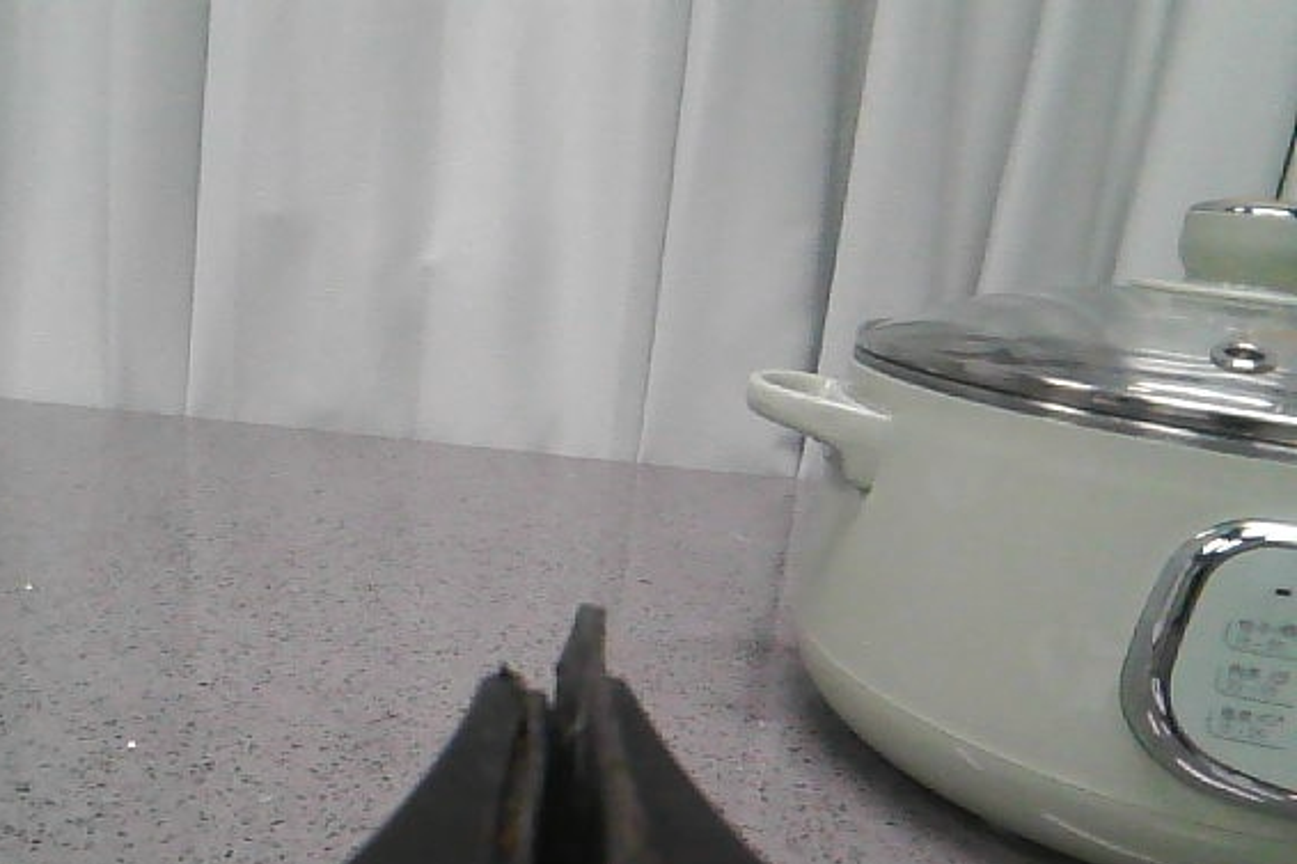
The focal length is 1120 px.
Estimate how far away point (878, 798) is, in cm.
35.6
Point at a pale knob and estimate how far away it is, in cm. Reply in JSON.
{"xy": [1243, 237], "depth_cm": 35.0}
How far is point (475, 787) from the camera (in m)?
0.096
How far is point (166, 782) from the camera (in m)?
0.326
